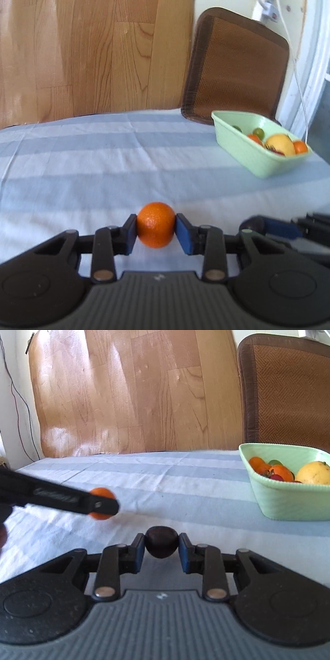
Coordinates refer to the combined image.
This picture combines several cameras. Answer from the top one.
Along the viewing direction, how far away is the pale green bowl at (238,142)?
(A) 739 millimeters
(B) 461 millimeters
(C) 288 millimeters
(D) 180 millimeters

(C) 288 millimeters

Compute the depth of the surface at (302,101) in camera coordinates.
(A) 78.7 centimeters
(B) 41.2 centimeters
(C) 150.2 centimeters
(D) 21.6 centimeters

(B) 41.2 centimeters

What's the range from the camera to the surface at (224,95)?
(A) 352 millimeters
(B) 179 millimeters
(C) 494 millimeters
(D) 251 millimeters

(C) 494 millimeters

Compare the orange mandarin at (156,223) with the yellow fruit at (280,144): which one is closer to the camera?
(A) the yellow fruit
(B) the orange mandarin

(B) the orange mandarin

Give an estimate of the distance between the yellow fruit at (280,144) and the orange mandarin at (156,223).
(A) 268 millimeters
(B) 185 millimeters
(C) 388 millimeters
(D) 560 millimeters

(A) 268 millimeters

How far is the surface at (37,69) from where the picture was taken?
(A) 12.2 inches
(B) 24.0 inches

(A) 12.2 inches

